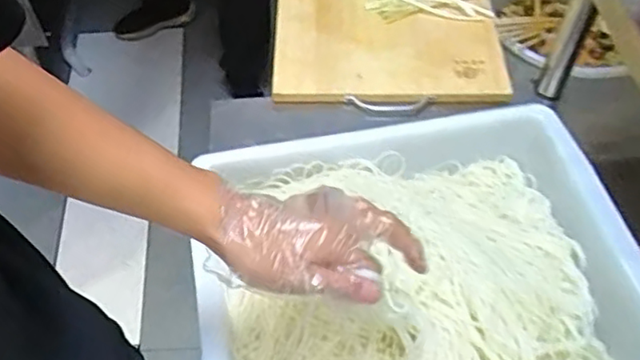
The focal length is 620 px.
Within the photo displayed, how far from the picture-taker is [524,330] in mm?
663

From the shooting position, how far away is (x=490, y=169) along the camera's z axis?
0.803 meters

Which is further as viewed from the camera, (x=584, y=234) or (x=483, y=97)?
(x=483, y=97)

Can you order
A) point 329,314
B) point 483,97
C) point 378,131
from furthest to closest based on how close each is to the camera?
1. point 483,97
2. point 378,131
3. point 329,314

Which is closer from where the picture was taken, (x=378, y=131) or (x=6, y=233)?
(x=6, y=233)

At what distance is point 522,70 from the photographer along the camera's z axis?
3.431ft

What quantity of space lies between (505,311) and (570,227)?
13.8cm

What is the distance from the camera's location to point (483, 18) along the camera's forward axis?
1035 mm

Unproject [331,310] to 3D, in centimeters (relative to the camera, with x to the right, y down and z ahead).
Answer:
(0.8, 12.5, 60.6)

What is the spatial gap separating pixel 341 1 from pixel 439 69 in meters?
0.225

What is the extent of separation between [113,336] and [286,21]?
2.341ft

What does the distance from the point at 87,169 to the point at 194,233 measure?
94 millimetres

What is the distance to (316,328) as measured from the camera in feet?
1.997

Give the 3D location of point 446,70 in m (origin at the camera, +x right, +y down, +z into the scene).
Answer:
(0.184, -0.167, 0.959)

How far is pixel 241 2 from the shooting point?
2014 mm

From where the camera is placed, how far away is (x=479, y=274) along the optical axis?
67.6 centimetres

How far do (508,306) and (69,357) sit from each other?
0.449 metres

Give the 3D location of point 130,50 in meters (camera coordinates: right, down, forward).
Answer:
(-0.715, -0.488, 2.219)

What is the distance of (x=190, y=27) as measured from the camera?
215.7 centimetres

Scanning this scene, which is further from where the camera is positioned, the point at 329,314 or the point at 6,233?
the point at 329,314

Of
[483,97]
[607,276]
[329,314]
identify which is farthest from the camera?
[483,97]

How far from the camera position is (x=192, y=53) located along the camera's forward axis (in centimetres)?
217.3

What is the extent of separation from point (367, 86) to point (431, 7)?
20.7 cm
